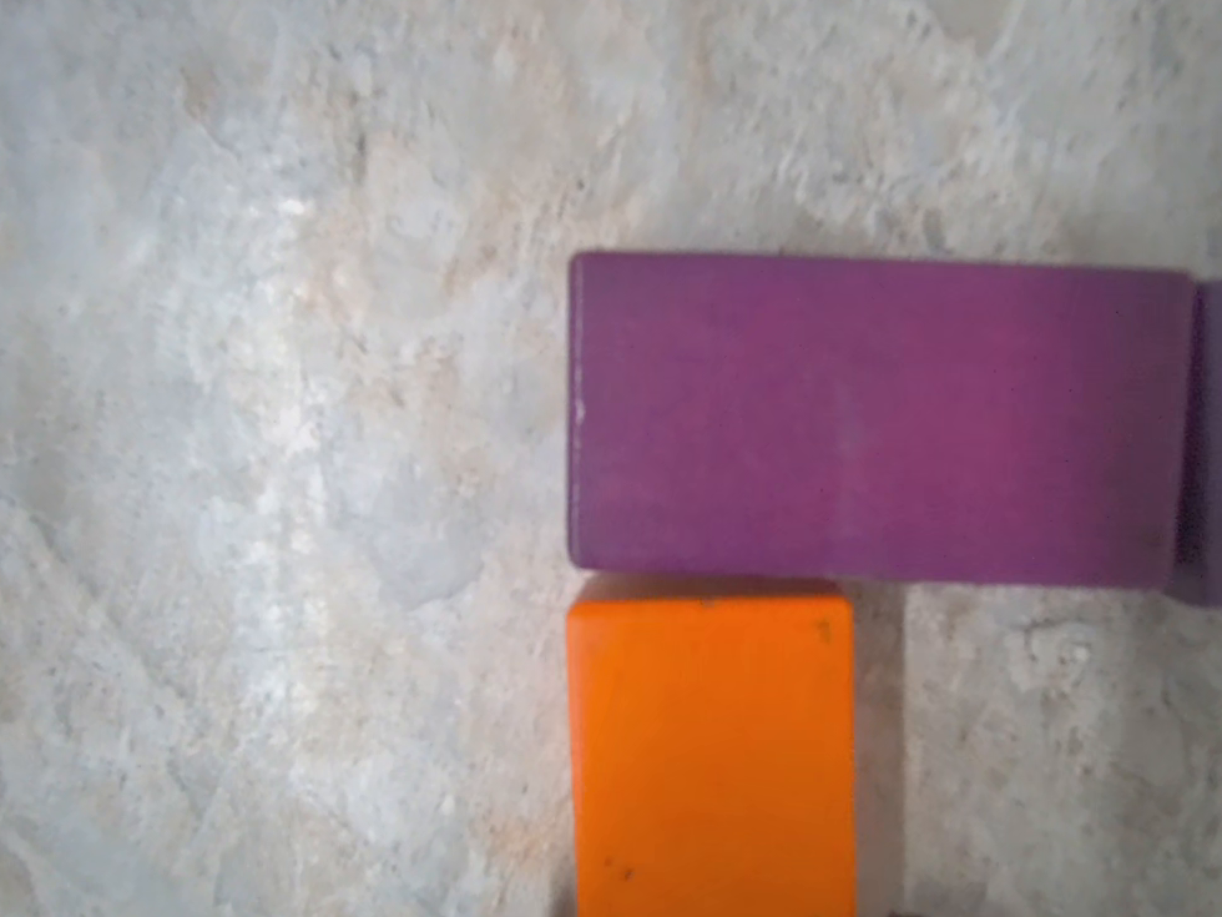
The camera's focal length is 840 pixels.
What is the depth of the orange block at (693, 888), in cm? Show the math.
True size ~ 2.8 cm
Edge pixels: (577, 890), (857, 887)
Size in the image = sqrt((857 - 577)**2 + (890 - 887)**2) = 280 px
Distance from the camera = focal length * true size / size in the image = 840 * 2.8 / 280 = 8.4 cm
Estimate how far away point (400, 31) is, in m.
0.10
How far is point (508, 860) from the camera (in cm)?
10.5
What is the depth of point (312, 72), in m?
0.10
